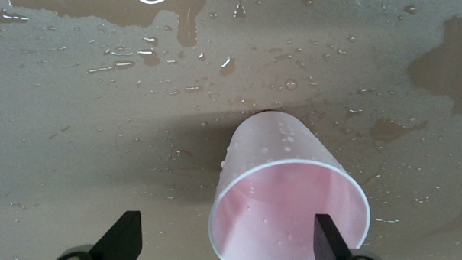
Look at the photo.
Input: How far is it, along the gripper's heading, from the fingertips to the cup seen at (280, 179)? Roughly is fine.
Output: Around 0.05 m forward.
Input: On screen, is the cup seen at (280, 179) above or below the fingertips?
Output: The cup seen at (280, 179) appears above the fingertips in the picture.
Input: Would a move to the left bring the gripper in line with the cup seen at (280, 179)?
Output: No
